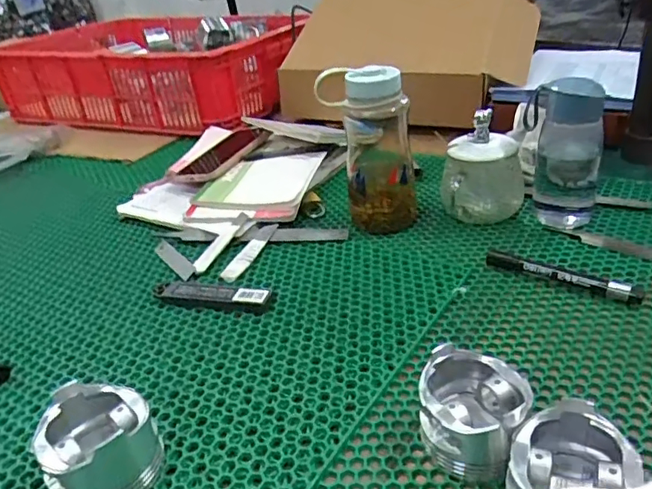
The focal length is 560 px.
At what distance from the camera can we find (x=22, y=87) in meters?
1.121

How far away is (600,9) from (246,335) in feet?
6.414

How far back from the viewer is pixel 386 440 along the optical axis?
39.1 cm

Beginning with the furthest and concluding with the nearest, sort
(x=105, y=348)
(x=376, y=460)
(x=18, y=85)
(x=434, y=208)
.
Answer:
(x=18, y=85)
(x=434, y=208)
(x=105, y=348)
(x=376, y=460)

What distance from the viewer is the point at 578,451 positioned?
34.1cm

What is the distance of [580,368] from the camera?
1.407 feet

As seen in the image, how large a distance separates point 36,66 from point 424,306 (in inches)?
37.03

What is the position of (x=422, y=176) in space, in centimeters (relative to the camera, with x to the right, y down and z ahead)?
(13.0, -9.1, 74.4)

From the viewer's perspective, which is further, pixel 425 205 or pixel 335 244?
pixel 425 205

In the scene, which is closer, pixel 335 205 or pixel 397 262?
pixel 397 262

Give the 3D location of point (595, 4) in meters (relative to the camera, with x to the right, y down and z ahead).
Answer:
(0.934, -0.830, 1.880)

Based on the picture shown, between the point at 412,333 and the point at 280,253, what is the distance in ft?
0.666

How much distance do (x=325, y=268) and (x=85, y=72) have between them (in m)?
0.709

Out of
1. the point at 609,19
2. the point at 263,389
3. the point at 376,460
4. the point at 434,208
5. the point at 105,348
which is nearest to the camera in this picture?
the point at 376,460

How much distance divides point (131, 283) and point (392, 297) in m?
0.284

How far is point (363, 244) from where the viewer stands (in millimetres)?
625

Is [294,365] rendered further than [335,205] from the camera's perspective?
No

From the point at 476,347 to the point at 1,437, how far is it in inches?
14.99

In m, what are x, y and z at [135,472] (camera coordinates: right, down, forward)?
(-0.128, 0.154, 0.381)

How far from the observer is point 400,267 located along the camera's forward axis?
57.2cm

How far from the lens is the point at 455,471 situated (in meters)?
0.361

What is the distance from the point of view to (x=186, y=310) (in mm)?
550

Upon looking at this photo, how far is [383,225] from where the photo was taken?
63.0 centimetres
